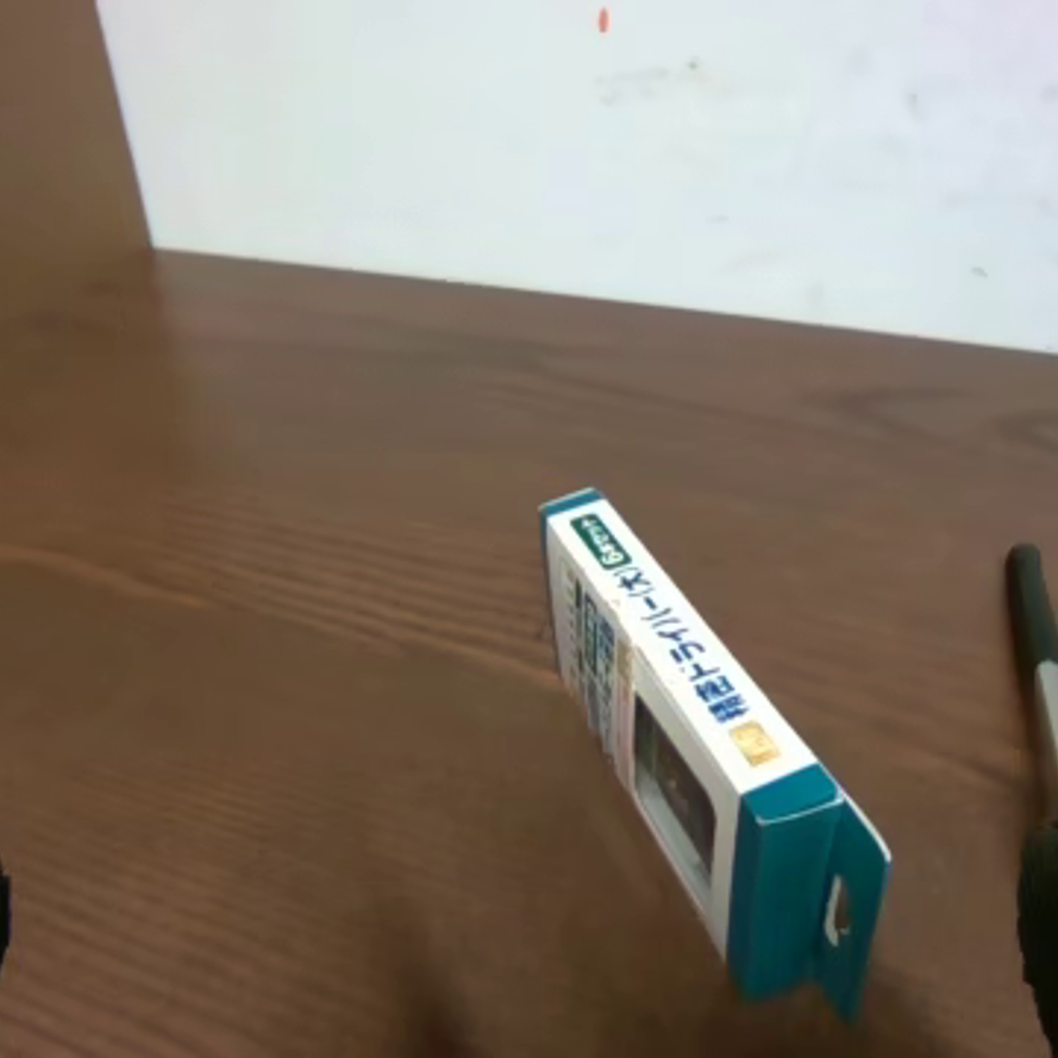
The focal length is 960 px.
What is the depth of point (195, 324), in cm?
61.2
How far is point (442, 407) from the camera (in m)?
0.519
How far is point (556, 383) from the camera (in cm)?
54.1
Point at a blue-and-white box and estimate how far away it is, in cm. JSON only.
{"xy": [703, 739], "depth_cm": 22.3}
